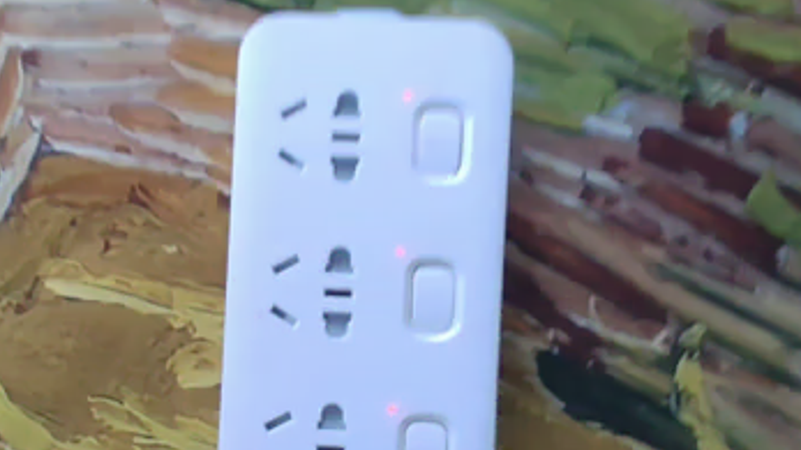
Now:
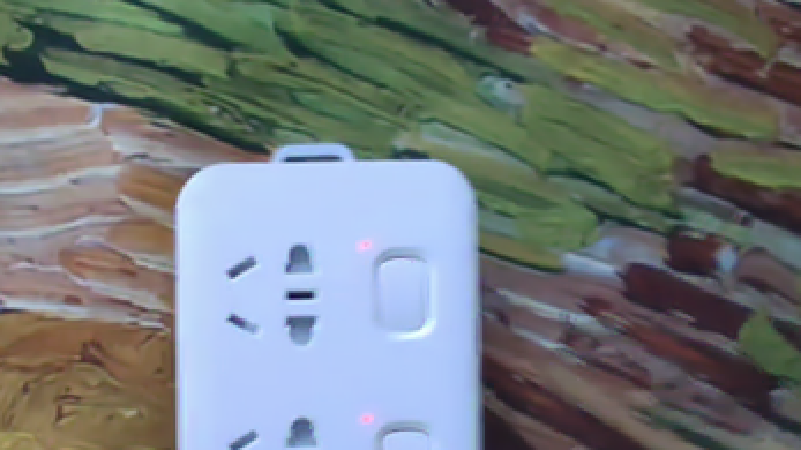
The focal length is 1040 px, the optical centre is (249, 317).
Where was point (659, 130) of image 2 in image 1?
[676, 4]
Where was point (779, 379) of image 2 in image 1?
[783, 240]
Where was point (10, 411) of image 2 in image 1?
[58, 241]
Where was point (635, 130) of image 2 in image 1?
[654, 1]
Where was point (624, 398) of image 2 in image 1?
[637, 252]
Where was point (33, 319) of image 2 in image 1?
[83, 163]
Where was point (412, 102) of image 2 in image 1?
out of view
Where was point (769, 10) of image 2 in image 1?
out of view
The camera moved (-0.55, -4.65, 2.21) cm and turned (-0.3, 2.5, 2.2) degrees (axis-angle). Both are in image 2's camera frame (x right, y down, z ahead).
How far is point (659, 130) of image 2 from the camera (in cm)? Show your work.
Match in image 1: (676, 4)
Lens distortion: small
Corrected for the turn = (676, 4) rotated by (0.3, -2.5, -2.2) degrees = (612, -12)
Shift in y = -12 - 130 = -142 px
Pixels from centre = -12 - 317 = -329 px
Depth = (focal length · move down - pixels from centre · move ahead) / shift = (1040 · (-4.65) - (-329) · 2.21) / (-142) = (-4836 - (-727.09)) / (-142) = -4108.91 / (-142) = 28.9 cm
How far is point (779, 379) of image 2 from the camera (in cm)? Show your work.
Match in image 1: (783, 240)
Lens distortion: small
Corrected for the turn = (783, 240) rotated by (0.3, -2.5, -2.2) degrees = (724, 217)
Shift in y = 217 - 379 = -162 px
Pixels from centre = 217 - 317 = -100 px
Depth = (focal length · move down - pixels from centre · move ahead) / shift = (1040 · (-4.65) - (-100) · 2.21) / (-162) = (-4836 - (-221)) / (-162) = -4615 / (-162) = 28.5 cm
